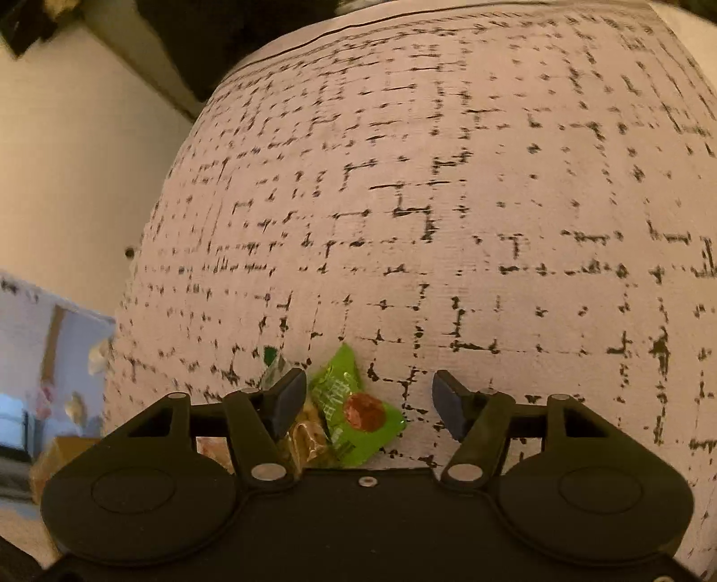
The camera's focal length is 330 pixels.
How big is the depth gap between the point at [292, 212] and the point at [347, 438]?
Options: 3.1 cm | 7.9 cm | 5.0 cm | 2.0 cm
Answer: 7.9 cm
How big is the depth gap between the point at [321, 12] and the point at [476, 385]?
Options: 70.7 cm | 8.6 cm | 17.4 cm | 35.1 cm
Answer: 17.4 cm
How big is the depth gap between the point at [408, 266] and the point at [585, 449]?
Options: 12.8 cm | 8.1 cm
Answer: 12.8 cm
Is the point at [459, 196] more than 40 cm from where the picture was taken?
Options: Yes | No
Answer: No
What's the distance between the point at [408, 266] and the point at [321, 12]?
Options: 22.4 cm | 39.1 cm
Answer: 39.1 cm
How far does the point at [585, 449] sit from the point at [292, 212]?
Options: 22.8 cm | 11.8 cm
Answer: 22.8 cm
